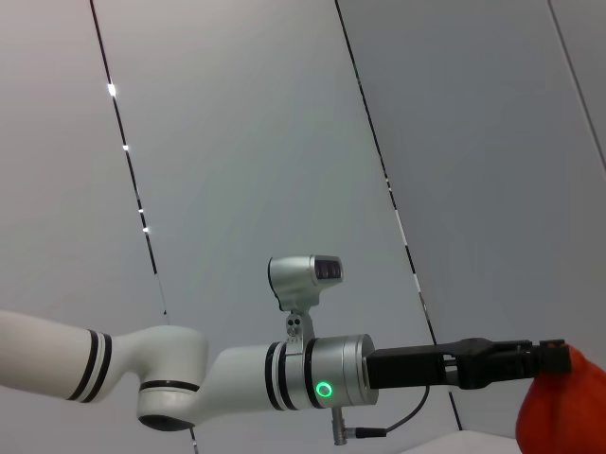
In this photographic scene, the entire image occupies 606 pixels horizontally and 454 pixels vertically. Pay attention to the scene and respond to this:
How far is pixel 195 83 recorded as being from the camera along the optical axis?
3.073ft

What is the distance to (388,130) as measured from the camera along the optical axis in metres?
0.96

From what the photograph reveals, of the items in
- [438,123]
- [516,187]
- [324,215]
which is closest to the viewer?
[516,187]

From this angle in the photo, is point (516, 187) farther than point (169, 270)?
No

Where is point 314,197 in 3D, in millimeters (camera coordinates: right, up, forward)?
(9, 53, 954)

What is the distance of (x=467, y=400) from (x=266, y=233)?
413 millimetres

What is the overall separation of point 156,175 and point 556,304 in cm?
59.3

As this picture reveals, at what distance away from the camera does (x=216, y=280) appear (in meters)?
0.88

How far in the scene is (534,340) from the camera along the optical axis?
74.9 centimetres

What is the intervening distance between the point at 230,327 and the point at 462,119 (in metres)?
0.45

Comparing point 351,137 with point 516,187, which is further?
point 351,137

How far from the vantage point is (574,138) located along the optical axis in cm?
63.2

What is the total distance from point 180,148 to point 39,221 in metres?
0.23

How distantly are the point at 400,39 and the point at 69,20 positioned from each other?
0.51 m

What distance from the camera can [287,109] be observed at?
97.3cm

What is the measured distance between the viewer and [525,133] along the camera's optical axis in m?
0.69

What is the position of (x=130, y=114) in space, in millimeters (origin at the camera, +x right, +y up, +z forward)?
(-278, 177, 896)

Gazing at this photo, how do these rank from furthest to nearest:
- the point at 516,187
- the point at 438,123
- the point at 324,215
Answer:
the point at 324,215, the point at 438,123, the point at 516,187

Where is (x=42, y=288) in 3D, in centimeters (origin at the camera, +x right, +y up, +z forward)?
(-37.4, -8.3, 81.0)

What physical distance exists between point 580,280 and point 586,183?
11.3 centimetres

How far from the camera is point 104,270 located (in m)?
0.84

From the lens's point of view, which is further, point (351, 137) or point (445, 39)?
point (351, 137)

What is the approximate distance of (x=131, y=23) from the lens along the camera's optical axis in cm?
92.7
